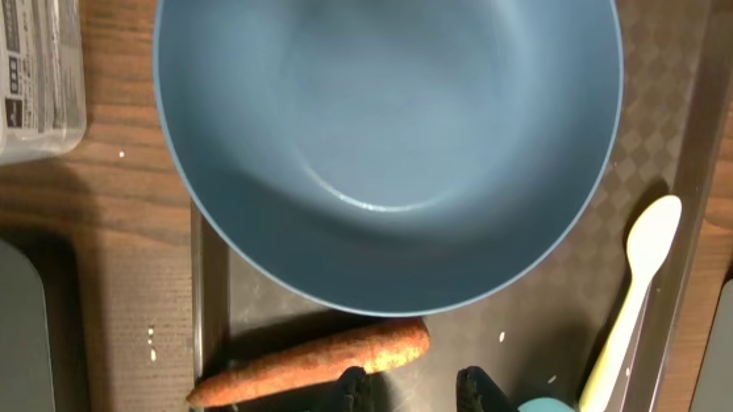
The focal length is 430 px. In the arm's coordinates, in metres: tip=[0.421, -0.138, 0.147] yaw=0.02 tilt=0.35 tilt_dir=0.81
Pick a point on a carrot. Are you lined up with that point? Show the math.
Carrot: at (382, 346)
Where the gripper would land: (345, 250)
Offset right in the picture ~ 0.018 m
Offset up in the picture ~ -0.053 m
Picture right, in the arm's axes = (cos(yaw), sin(yaw)) = (cos(0.02), sin(0.02)) = (1.000, 0.020)
Picture up, in the arm's axes = (-sin(yaw), cos(yaw)) = (-0.020, 1.000)
Move = offset right * picture right + offset up * picture up = 0.018 * (1.000, 0.020) + (-0.053) * (-0.020, 1.000) = (0.019, -0.053) m
Goal = tip + move = (0.421, -0.138) + (0.019, -0.053) = (0.440, -0.191) m
Length of the move = sqrt(0.019**2 + (-0.053)**2) = 0.056 m
Lined up (within 0.02 m)? 0.056 >= 0.02, so no
